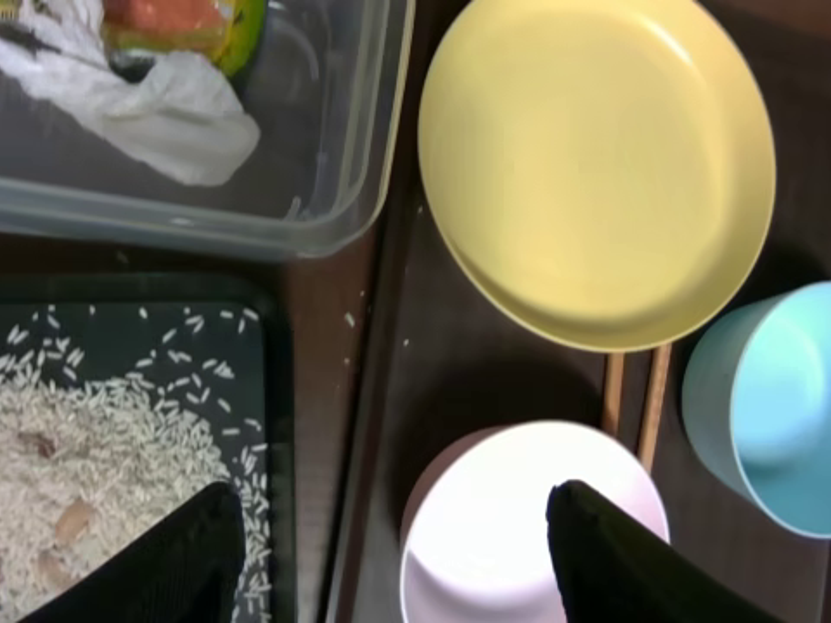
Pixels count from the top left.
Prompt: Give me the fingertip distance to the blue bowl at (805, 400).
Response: ~31.4 cm

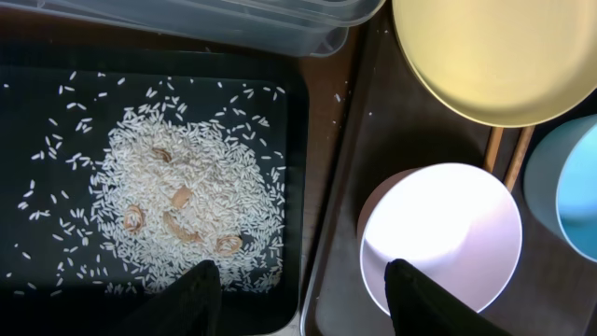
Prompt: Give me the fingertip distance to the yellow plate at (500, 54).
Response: ~24.6 cm

